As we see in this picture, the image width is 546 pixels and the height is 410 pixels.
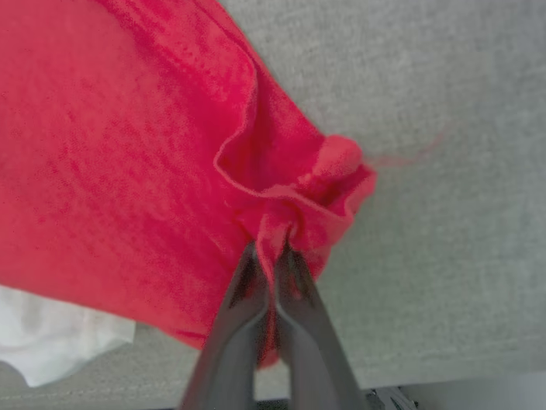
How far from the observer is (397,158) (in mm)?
118

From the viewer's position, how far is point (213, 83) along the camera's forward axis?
0.118m

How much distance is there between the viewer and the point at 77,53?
127mm

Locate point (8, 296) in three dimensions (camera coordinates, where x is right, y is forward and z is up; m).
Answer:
(-0.109, 0.149, -0.037)

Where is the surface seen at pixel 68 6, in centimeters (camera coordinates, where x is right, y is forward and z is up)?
(-6.7, 12.5, 6.5)

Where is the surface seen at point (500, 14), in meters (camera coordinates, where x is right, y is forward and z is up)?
(0.063, 0.106, 0.053)

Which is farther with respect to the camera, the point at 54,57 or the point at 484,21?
the point at 54,57

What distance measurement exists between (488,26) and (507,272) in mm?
70

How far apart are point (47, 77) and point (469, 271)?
152 millimetres

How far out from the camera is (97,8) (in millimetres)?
123

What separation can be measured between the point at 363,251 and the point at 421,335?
33mm

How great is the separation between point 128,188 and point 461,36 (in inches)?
4.32

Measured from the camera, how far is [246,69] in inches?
4.53

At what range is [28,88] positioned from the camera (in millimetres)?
130

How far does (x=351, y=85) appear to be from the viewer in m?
0.117

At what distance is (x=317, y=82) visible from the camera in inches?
4.65

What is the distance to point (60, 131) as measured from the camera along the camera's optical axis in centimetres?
12.7

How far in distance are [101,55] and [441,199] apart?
0.118 metres

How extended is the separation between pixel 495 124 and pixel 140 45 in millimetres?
111
